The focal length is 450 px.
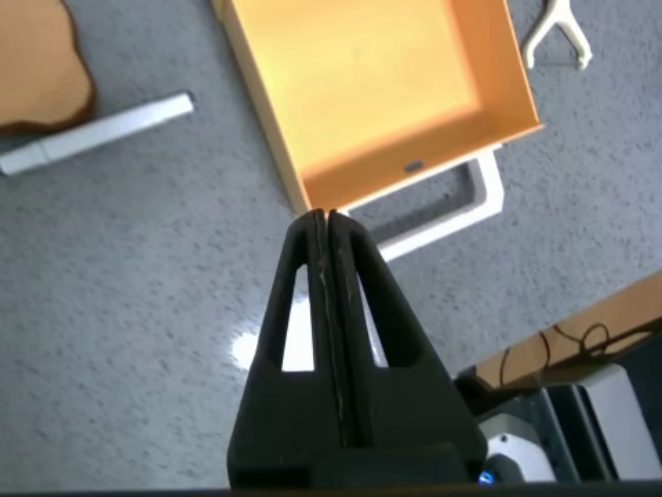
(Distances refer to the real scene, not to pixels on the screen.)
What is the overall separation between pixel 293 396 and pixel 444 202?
0.346 meters

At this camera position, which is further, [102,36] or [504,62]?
[504,62]

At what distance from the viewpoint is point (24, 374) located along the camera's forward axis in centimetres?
31.6

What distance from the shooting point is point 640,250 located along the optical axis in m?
0.471

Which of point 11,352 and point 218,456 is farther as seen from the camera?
point 218,456

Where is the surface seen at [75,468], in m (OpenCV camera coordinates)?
(-0.202, 0.175, 0.333)

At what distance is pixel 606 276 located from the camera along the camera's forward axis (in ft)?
1.514

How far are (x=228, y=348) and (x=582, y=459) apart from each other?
0.415m

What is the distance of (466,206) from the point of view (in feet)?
1.345

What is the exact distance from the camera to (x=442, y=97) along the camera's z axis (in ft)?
1.283

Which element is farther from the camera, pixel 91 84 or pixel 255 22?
pixel 255 22

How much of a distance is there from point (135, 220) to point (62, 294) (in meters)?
0.079

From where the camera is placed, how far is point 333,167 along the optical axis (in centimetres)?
37.0

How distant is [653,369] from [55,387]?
596 millimetres

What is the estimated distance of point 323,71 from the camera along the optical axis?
360mm

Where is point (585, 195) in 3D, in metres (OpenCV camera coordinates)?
(0.240, -0.050, 0.445)

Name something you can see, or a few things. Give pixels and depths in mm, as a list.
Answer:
- drawer [379, 83]: 374 mm
- handle [462, 206]: 409 mm

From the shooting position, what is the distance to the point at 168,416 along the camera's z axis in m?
0.350
